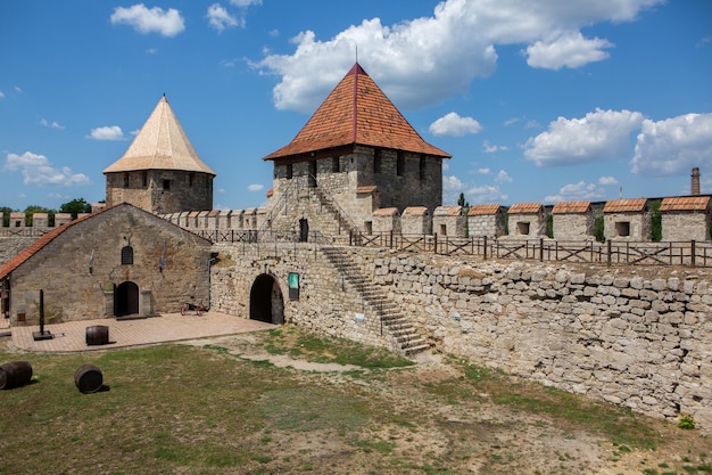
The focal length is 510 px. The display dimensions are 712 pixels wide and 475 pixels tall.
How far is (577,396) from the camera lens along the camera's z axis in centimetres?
1199

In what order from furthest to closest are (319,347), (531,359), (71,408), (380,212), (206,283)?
(206,283)
(380,212)
(319,347)
(531,359)
(71,408)

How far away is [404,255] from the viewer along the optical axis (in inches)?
663

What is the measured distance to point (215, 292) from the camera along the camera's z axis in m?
24.3

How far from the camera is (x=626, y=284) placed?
11352 millimetres

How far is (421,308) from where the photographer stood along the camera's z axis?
52.4 ft

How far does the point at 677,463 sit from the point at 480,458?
136 inches

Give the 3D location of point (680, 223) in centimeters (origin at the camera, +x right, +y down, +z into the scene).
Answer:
(782, -33, 1227)

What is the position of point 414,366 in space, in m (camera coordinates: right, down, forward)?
(1.63, 3.59, 14.22)

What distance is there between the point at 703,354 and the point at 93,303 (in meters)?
21.5

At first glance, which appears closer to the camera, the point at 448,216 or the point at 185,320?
the point at 448,216

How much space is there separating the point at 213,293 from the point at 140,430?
49.0ft

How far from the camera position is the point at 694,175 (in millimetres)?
15602

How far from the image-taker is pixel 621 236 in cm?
1357

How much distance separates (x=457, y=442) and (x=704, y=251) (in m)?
7.13

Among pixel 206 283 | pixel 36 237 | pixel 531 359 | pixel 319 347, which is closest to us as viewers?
pixel 531 359

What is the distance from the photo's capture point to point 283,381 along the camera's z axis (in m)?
13.1

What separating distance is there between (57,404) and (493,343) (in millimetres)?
10699

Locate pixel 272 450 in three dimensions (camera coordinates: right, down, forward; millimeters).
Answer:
(-1456, 3705, 8875)

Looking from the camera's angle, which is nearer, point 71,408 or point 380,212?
point 71,408

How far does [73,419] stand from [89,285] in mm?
12782

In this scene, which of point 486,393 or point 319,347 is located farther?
point 319,347

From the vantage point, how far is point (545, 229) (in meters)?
15.4
